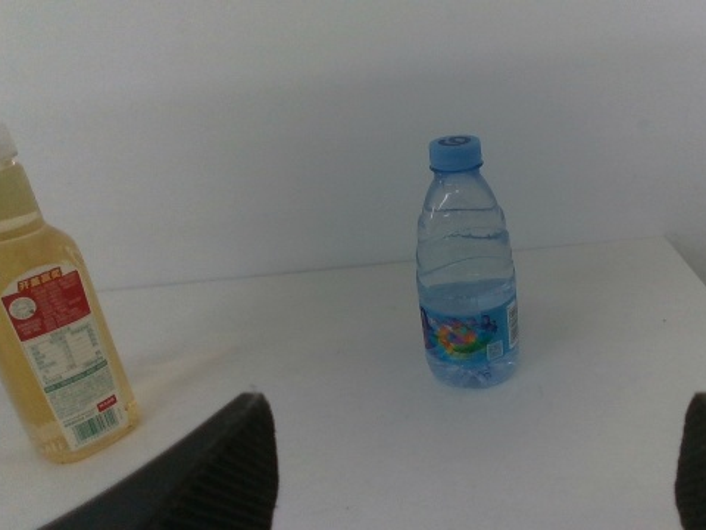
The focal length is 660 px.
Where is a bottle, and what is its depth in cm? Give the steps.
Pixel: (464, 245)
Edges: (417, 264), (511, 258)
Apparent size = √((511 - 417)² + (264 - 258)²) = 94 px
Actual size ≈ 6.0 cm
Distance = focal length × actual size / apparent size = 660 × 6.0 / 94 = 42.1 cm
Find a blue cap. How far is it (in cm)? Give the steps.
Pixel: (453, 149)
Edges: (430, 153), (480, 153)
Apparent size = 480 - 430 = 50 px
Actual size ≈ 3.0 cm
Distance = focal length × actual size / apparent size = 660 × 3.0 / 50 = 39.6 cm
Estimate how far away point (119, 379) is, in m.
0.43
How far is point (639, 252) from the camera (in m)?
0.63
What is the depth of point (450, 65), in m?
0.58
